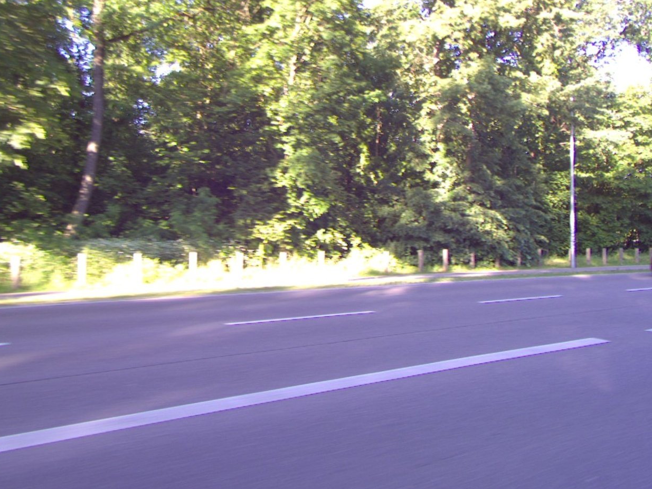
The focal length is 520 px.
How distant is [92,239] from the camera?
647 inches

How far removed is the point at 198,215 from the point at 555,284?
445 inches

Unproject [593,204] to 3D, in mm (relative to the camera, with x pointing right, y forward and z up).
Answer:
(16778, 35518, 2479)

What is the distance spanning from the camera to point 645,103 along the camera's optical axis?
113 ft

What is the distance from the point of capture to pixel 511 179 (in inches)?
1047

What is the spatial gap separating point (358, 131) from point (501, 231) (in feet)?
28.2

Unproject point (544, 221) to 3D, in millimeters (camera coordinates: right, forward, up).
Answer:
(12649, 32464, 1351)

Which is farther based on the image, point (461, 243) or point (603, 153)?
point (603, 153)

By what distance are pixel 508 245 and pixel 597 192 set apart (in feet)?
45.8

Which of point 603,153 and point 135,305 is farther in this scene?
point 603,153

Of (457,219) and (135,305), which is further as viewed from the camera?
(457,219)

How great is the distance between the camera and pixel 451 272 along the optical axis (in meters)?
19.0

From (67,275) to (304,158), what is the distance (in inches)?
331

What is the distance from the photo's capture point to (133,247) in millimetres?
16096

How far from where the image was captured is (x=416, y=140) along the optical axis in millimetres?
24848

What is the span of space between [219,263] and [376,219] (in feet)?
38.3

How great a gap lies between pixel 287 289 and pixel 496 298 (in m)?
4.47

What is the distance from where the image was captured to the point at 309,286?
1257 cm

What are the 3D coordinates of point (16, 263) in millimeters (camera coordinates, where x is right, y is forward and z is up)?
(-7834, 12287, -475)

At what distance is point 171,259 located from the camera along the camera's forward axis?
57.2 ft

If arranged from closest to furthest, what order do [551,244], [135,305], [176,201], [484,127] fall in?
[135,305] < [176,201] < [484,127] < [551,244]

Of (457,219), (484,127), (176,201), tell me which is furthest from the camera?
(484,127)

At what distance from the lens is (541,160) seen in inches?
1288
